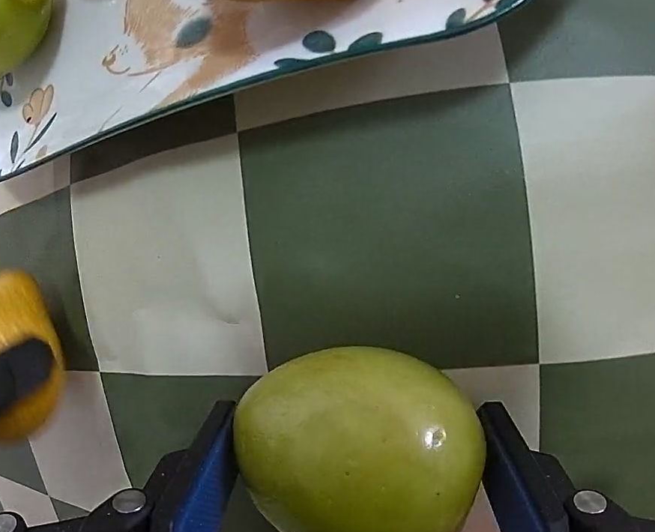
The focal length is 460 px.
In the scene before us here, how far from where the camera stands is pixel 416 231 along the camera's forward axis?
12.1 centimetres

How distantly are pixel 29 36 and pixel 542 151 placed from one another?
0.618 feet

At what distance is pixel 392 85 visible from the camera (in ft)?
0.390

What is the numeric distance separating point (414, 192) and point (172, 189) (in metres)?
0.079

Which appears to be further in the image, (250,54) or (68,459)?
(68,459)

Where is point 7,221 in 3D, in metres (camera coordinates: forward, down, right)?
(0.183, -0.023, -0.154)

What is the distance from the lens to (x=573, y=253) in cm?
10.7

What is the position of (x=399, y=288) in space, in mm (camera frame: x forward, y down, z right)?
(124, 6, 20)

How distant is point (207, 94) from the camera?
107 mm

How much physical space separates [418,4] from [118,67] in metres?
0.104

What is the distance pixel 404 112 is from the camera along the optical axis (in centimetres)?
11.9

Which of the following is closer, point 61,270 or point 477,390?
point 477,390

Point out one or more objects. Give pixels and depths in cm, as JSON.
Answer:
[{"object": "green apple", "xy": [361, 457], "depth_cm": 8.1}, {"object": "plate", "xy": [436, 0], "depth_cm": 9.6}]

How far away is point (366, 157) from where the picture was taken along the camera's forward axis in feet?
0.405

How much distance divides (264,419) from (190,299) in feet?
0.225

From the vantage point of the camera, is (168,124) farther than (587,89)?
Yes

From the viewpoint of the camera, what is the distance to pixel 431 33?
0.087m

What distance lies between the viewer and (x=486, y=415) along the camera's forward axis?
0.341 feet
